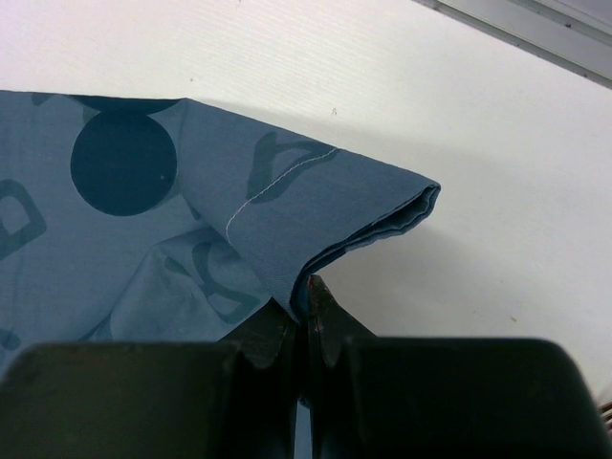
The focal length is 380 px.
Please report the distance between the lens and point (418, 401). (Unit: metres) Approx. 0.03 m
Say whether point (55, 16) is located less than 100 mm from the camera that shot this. No
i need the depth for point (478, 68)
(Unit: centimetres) Approx. 25 cm
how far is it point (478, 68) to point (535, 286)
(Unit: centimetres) Approx. 15 cm
